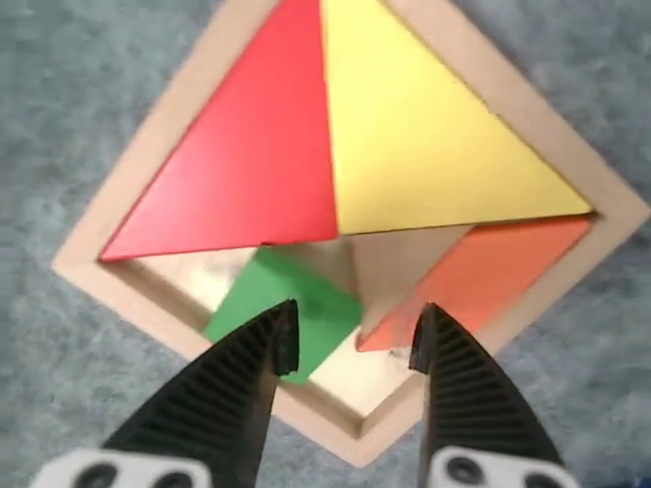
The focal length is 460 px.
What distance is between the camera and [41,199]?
13.9cm

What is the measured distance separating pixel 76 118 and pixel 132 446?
94mm

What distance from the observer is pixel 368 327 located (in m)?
0.140

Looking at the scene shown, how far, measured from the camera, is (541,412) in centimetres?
16.0

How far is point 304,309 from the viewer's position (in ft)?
0.448

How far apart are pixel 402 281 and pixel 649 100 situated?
0.083m

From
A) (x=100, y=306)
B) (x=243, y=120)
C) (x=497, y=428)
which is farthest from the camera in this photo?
(x=100, y=306)

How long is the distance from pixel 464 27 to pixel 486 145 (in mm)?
30

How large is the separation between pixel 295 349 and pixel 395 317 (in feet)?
0.115

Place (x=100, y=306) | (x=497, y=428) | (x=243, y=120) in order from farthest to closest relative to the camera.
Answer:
(x=100, y=306)
(x=243, y=120)
(x=497, y=428)

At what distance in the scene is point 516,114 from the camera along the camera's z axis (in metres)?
0.118

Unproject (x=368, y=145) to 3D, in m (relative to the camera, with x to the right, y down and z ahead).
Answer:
(0.013, -0.024, 0.122)

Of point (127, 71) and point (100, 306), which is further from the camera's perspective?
point (100, 306)

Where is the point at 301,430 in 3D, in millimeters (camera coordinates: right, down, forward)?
(-6, 65, 157)

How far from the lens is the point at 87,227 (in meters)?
0.133

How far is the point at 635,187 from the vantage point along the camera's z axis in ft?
0.436

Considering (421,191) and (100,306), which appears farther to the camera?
(100,306)

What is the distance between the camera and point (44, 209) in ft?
0.460

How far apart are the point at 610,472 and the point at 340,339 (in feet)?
0.388

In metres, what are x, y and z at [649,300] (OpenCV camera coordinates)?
(0.103, 0.019, 0.145)

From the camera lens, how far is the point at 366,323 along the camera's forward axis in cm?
14.0

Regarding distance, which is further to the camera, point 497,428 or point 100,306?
point 100,306

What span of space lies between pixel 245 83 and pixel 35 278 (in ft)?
0.308
